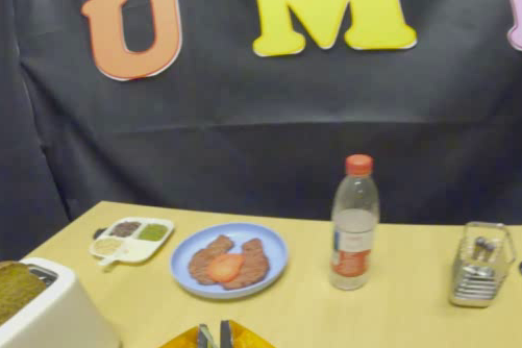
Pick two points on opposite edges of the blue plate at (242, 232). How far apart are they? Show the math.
True size ≈ 20.8 cm
Edge pixels: (173, 275), (286, 247)
Apparent size = √((286 − 173)² + (275 − 247)²) = 116 px
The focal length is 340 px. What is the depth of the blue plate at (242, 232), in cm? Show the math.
Distance from the camera = focal length × true size / apparent size = 340 × 20.8 / 116 = 61.0 cm
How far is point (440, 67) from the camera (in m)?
0.561
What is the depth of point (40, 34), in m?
0.840
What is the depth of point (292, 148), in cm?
77.4
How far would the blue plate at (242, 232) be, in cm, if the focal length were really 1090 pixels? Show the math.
Distance from the camera = focal length × true size / apparent size = 1090 × 20.8 / 116 = 195.4 cm
